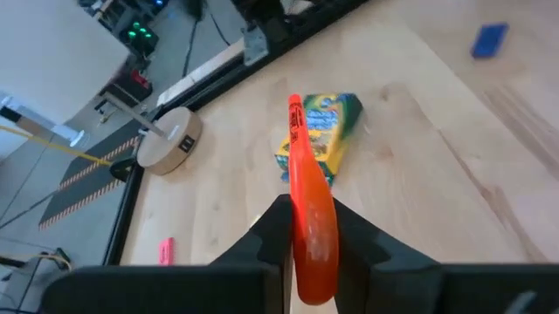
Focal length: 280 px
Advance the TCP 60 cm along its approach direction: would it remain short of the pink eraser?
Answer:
No.
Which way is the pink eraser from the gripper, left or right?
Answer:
Left.
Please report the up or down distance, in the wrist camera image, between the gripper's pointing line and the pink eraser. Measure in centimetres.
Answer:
Down by 19.5 cm.
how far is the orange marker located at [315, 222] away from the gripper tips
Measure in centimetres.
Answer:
2.8 cm.
